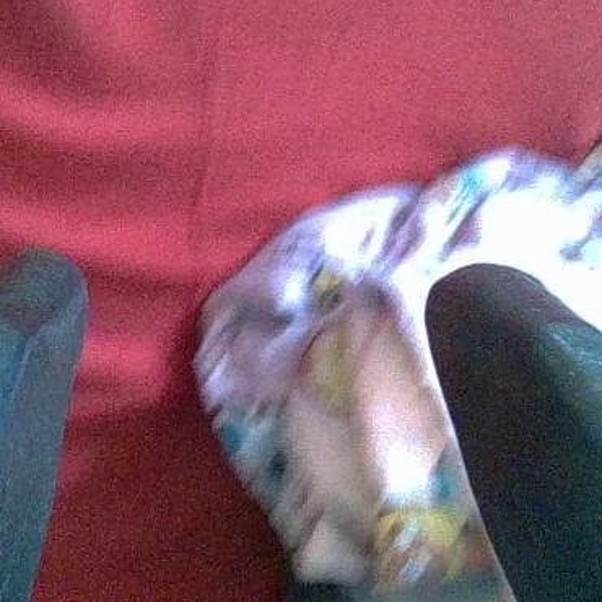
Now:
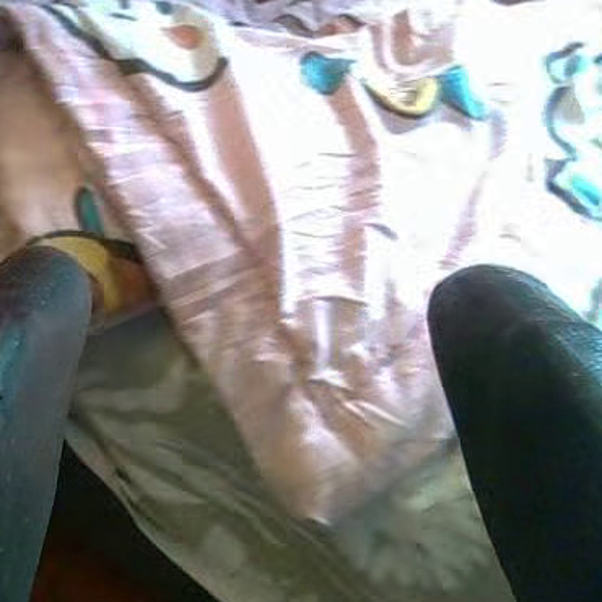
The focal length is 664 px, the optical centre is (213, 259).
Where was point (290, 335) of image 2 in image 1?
out of view
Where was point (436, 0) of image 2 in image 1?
out of view
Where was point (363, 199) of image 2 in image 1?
out of view
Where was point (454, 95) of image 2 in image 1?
out of view
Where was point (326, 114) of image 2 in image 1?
out of view
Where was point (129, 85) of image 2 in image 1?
hidden
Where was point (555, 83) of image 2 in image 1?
out of view
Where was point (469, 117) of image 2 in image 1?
out of view
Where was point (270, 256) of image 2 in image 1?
out of view
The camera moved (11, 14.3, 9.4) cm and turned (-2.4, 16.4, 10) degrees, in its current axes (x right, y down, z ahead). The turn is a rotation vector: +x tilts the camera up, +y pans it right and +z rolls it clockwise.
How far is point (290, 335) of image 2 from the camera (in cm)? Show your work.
In image 1: out of view, so can't triangulate
Depth by eye ≈ 35.2 cm
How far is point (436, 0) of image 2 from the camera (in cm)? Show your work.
In image 1: out of view, so can't triangulate
Depth by eye ≈ 56.7 cm
